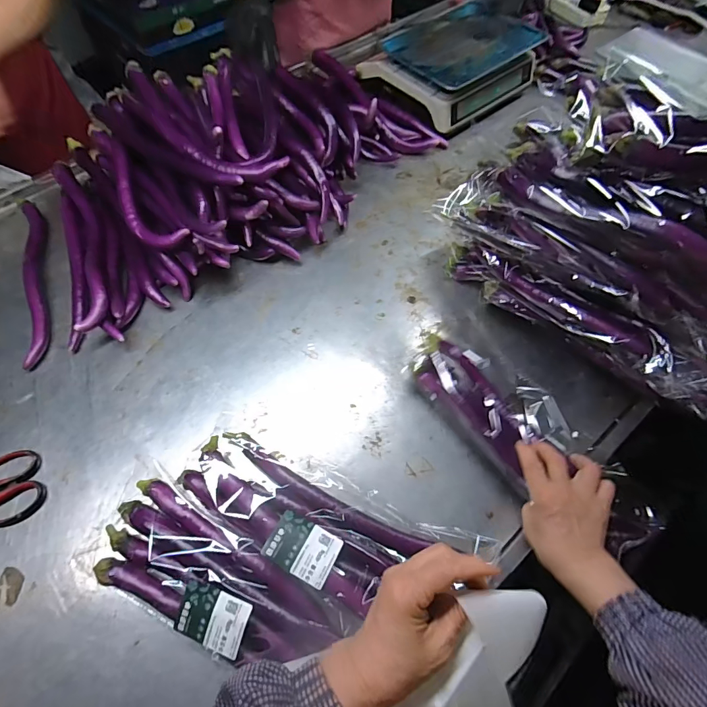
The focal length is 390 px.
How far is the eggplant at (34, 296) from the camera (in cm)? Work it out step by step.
Endpoints: (33, 202), (35, 369)
Actual size ≈ 29.6 cm
Apparent size = √((35 − 33)² + (369 − 202)²) = 167 px
Distance from the camera = focal length × actual size / apparent size = 390 × 29.6 / 167 = 69.1 cm
